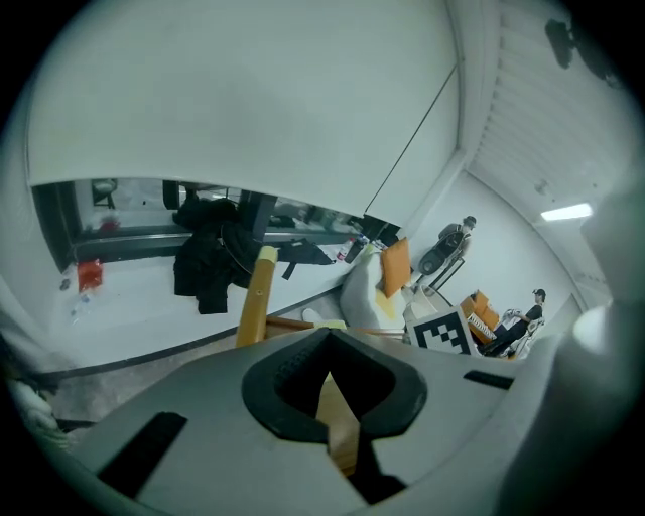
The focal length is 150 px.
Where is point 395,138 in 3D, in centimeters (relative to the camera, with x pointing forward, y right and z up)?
(79.5, 46.3, 76.7)

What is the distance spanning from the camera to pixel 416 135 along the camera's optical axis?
0.902 m

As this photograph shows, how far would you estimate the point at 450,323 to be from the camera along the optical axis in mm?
125

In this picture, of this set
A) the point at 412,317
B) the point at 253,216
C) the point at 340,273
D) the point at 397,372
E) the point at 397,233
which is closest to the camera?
the point at 397,372

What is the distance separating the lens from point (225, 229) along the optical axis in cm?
56.6

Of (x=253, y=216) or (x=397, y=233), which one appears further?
(x=397, y=233)

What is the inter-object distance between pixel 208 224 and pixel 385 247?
2125mm

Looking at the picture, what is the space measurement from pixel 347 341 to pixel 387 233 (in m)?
2.590

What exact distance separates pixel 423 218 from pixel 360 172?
213.2cm

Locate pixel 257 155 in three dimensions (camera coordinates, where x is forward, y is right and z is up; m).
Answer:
(0.432, -0.225, 0.336)

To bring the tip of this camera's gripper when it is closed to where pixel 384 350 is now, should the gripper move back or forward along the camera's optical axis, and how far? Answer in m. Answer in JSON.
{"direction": "back", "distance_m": 0.038}

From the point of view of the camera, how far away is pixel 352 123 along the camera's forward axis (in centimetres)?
55.3

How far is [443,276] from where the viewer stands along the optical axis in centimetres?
283.6

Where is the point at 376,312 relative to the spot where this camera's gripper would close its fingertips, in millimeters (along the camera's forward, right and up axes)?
(875, 350, -344)

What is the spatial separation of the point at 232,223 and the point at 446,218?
12.318 feet

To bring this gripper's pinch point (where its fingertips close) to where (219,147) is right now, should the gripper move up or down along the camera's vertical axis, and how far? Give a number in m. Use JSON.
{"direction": "up", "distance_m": 0.372}

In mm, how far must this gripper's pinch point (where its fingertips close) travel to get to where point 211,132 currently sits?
543

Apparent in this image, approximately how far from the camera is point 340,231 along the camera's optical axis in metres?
1.664

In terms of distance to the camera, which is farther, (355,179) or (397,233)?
(397,233)

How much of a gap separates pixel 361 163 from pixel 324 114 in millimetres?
391

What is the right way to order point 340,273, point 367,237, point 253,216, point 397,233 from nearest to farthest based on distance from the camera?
point 253,216, point 340,273, point 367,237, point 397,233

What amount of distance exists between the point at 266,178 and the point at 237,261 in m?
0.354

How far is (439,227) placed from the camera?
282.1 centimetres

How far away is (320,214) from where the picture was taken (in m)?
1.645

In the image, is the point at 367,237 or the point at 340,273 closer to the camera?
the point at 340,273

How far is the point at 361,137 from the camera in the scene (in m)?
0.643

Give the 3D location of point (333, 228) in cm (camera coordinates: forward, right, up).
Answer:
(164.0, 9.2, 30.0)
